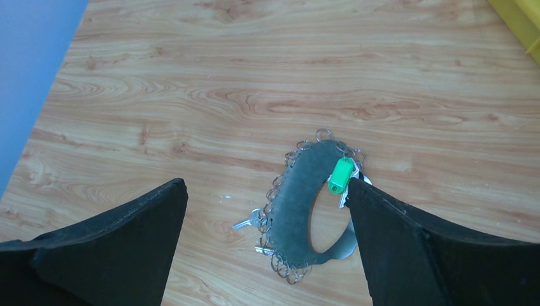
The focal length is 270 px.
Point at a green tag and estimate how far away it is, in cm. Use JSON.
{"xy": [344, 169], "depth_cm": 34.8}
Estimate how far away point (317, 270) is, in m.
0.336
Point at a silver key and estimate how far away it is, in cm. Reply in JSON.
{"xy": [252, 221], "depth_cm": 37.9}
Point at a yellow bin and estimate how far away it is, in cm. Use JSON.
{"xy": [527, 21], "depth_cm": 30.9}
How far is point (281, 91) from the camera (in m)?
0.426
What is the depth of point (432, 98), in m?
0.351
